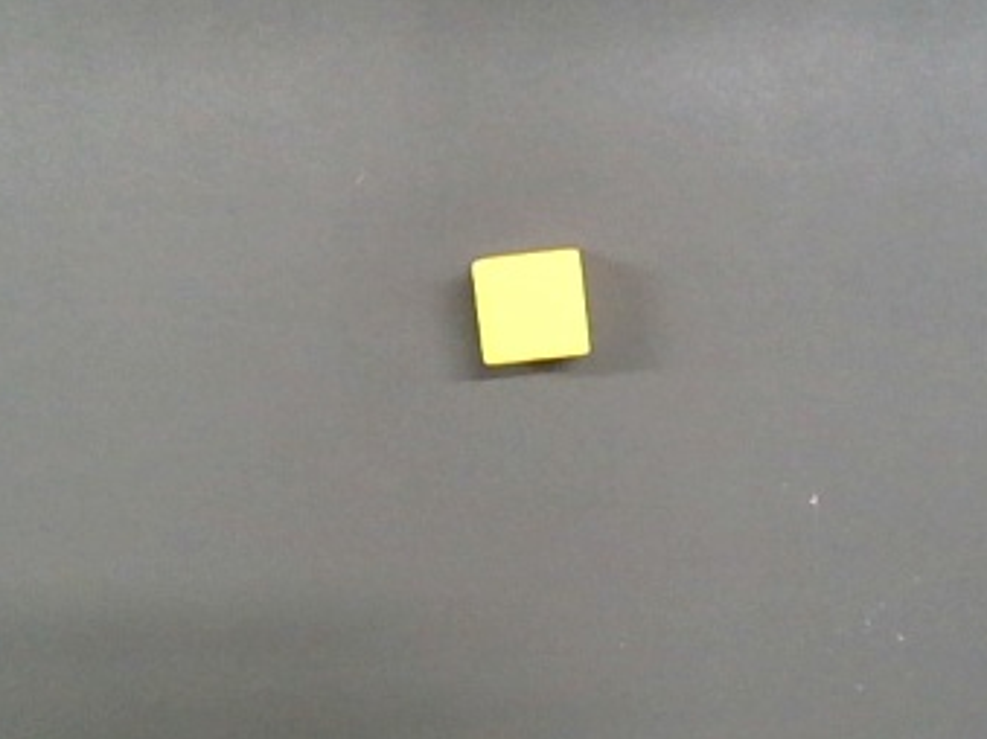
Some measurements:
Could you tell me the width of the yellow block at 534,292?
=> approximately 4.9 centimeters
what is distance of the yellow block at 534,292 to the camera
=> approximately 53.1 centimeters
